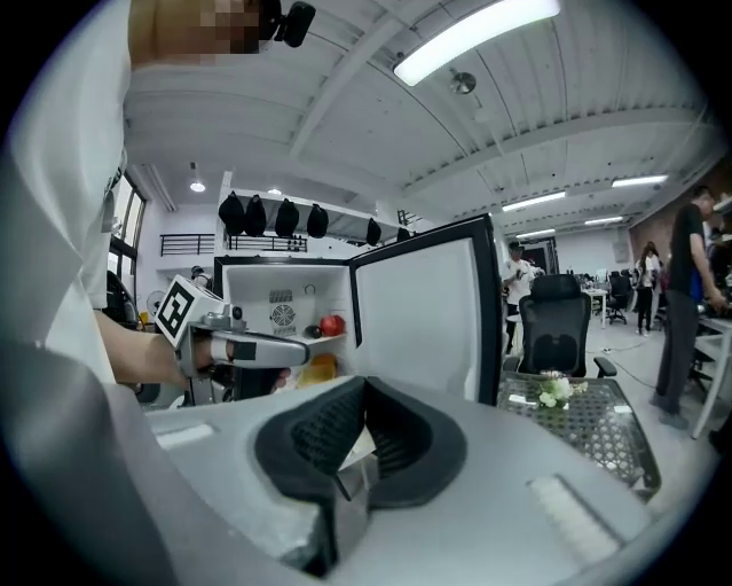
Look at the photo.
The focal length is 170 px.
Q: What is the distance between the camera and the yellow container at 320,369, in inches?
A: 25 in or so.
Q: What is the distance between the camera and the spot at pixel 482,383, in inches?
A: 11 in or so.
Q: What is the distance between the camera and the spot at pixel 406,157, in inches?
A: 84 in or so.
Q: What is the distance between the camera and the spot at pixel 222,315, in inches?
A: 7 in or so.
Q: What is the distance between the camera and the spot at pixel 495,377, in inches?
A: 10 in or so.
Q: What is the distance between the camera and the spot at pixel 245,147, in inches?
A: 54 in or so.
